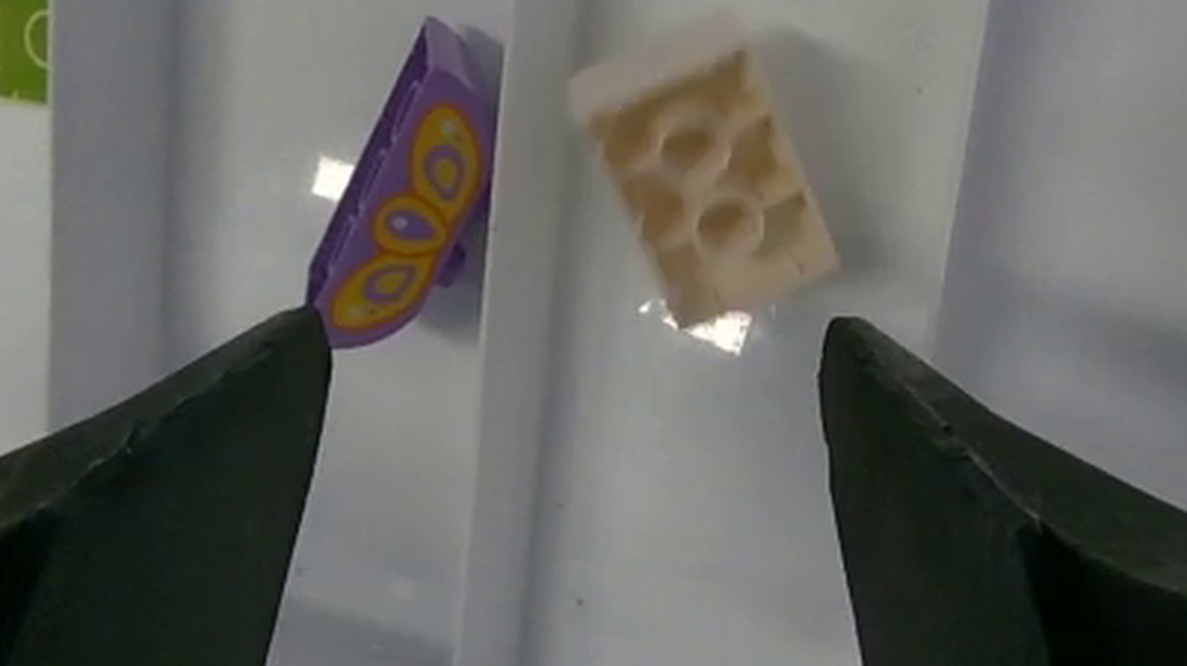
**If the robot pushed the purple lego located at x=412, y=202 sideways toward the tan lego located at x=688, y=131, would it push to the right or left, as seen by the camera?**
right

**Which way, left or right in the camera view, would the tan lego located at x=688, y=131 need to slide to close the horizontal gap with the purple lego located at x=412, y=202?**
left

